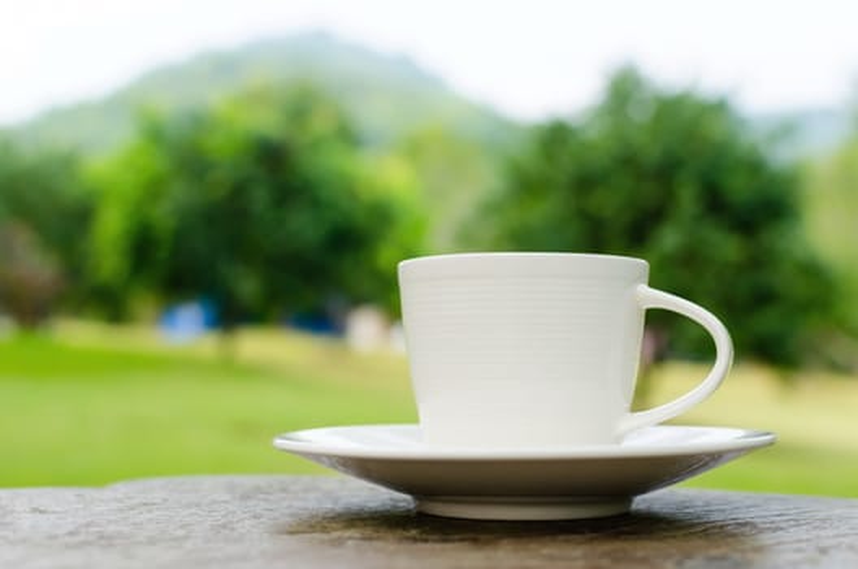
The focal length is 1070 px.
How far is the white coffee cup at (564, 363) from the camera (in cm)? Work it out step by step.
Edges: (406, 346), (732, 346)
Real size ≈ 21.4 cm
Apparent size = 732 - 406 = 326 px
Depth = focal length × real size / apparent size = 1070 × 21.4 / 326 = 70.2 cm
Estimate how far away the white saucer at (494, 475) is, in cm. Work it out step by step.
Edges: (273, 440), (765, 447)
Real size ≈ 28.6 cm
Apparent size = √((765 - 273)² + (447 - 440)²) = 492 px
Depth = focal length × real size / apparent size = 1070 × 28.6 / 492 = 62.2 cm
